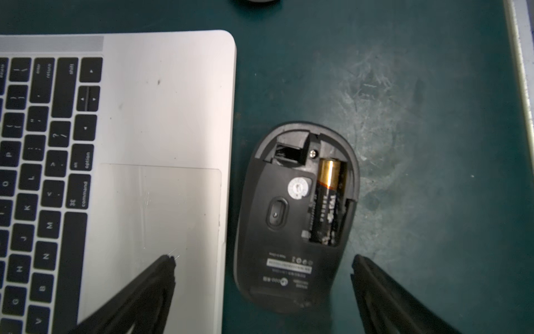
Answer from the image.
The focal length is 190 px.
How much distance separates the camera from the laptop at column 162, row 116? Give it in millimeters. 124 mm.
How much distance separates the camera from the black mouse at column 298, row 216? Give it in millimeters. 92 mm.
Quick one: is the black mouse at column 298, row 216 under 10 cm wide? Yes.
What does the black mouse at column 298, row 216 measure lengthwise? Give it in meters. 0.09 m.
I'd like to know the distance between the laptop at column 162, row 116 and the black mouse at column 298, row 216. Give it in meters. 0.11 m.
